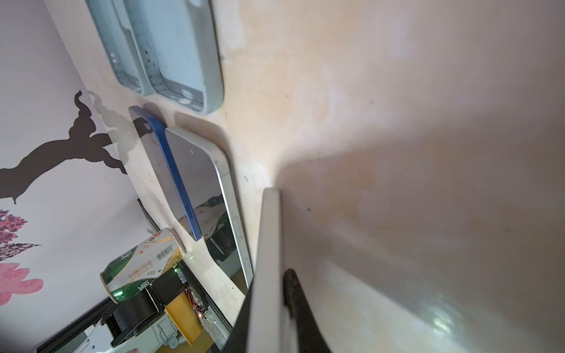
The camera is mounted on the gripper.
The surface at (408, 241) and the surface at (163, 208) differ in depth, and the closer of them is the surface at (408, 241).
The surface at (54, 308) and the surface at (420, 266) differ in depth, and the closer of them is the surface at (420, 266).
The surface at (247, 51) and the surface at (80, 81) differ in depth, and the closer of them is the surface at (247, 51).
Measured from the camera, the surface at (332, 195) is 3 inches away.
Between the surface at (420, 266) and the surface at (163, 208), the distance is 15 inches.
